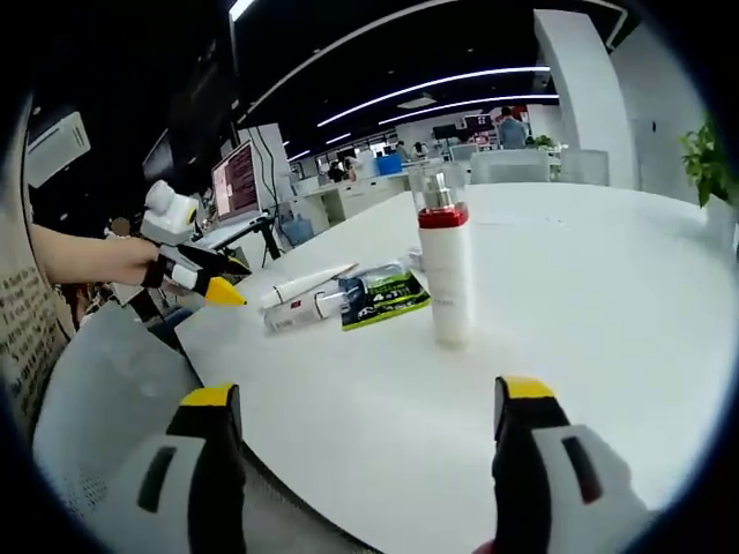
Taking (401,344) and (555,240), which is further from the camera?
(555,240)

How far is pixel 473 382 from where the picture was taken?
0.569ft

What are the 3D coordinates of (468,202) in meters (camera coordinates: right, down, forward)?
(0.320, -0.236, 0.697)

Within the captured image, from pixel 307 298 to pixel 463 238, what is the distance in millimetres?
225

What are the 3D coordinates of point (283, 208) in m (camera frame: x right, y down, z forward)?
(-1.419, -1.163, 3.836)

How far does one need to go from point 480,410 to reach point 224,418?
16.7 centimetres

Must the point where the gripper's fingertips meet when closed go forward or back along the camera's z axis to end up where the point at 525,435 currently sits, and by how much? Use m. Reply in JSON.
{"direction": "back", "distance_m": 0.078}

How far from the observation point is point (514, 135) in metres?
2.710

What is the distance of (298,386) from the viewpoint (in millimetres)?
222

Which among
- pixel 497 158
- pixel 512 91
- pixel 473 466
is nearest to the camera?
pixel 473 466

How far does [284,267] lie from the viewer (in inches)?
23.11

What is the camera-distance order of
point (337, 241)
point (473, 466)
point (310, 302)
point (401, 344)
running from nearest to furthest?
point (473, 466), point (401, 344), point (310, 302), point (337, 241)

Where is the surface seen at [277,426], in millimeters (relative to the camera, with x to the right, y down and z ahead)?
(-81, 136, 178)

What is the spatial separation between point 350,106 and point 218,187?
188.00 inches

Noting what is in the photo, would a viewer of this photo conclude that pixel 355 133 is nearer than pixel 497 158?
No

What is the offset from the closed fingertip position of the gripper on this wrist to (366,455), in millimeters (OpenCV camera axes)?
(-12, 74, 13)

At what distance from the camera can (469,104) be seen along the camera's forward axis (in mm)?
4113

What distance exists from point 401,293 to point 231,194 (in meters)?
0.687

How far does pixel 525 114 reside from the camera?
11.967 ft

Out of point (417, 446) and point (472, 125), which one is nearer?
point (417, 446)

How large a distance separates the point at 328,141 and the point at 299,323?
5.798 m

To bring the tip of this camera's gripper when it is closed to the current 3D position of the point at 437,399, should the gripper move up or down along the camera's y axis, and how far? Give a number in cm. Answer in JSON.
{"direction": "down", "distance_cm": 4.3}

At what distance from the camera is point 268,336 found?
320mm

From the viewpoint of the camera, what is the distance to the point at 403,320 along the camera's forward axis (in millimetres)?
279

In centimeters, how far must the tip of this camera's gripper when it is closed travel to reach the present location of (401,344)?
11.9

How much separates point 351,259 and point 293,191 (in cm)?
367.1

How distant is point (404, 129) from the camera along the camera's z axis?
4.789 m
